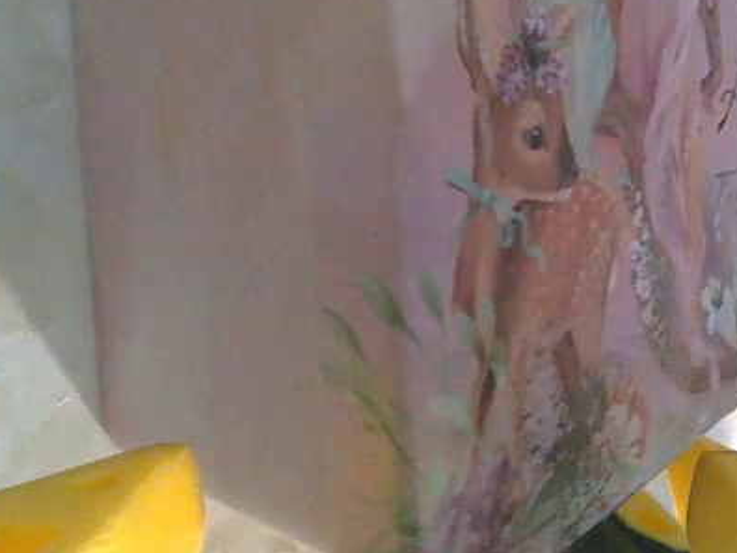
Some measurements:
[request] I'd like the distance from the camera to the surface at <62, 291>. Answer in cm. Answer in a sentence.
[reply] The distance between the lens and the surface at <62, 291> is 14.6 centimetres.
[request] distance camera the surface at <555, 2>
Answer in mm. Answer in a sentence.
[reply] From the viewpoint of this photo, the surface at <555, 2> is 94 millimetres away.
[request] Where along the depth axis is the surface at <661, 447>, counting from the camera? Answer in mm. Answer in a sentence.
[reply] The range from the camera to the surface at <661, 447> is 124 millimetres.
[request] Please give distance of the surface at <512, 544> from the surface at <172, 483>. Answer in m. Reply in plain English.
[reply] Straight-line distance, the surface at <512, 544> to the surface at <172, 483>: 0.044 metres.
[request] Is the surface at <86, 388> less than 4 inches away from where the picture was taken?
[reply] No
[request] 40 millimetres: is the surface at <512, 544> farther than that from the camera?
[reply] Yes
